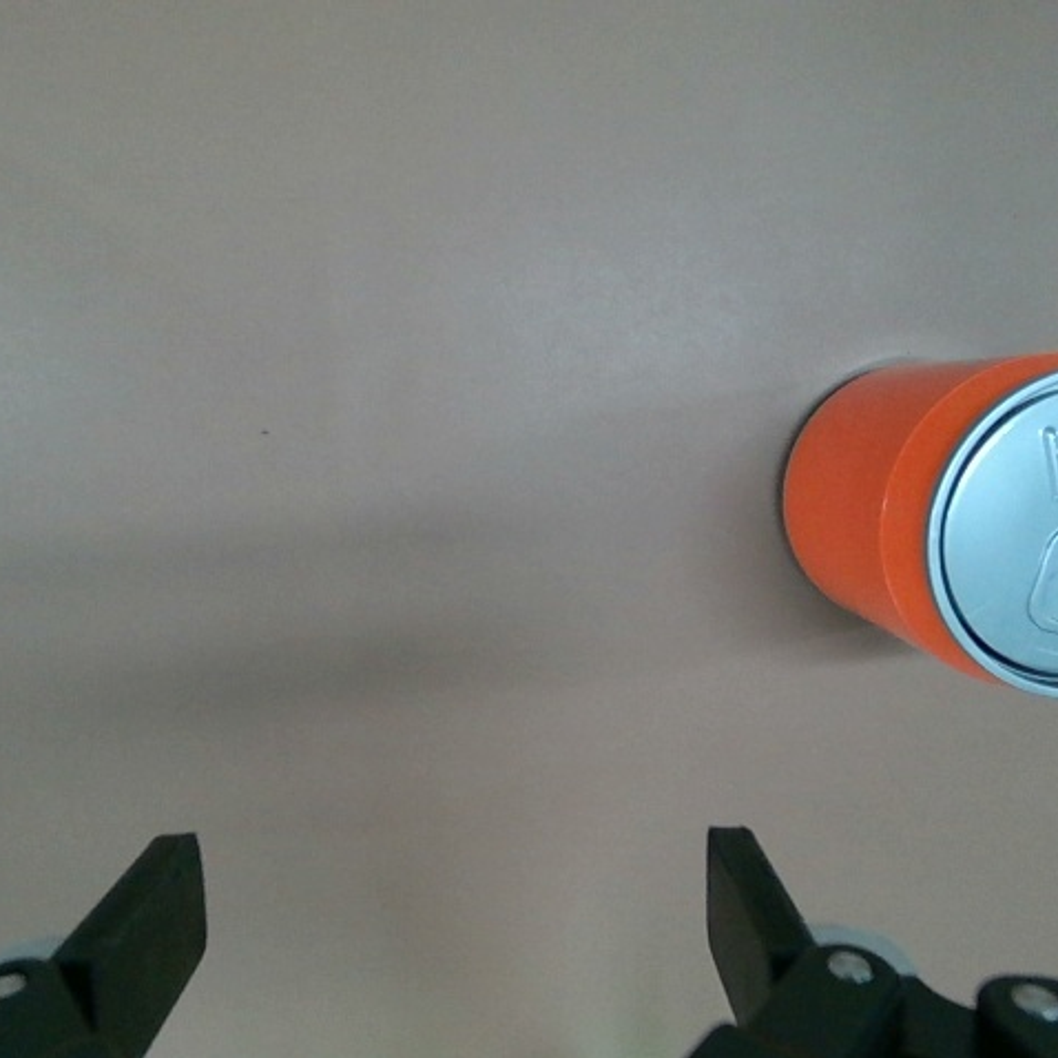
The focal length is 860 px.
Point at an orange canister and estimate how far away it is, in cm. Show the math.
Position in the image: (1010, 510)
Edge pixels: (999, 359), (999, 680)
Apparent span = 680 − 359 = 321 px
True span ≈ 16.3 cm
Depth = focal length × true span / apparent span = 860 × 16.3 / 321 = 43.7 cm
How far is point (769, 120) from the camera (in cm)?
57.5
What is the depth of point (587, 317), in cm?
59.6
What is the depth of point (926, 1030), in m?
0.101
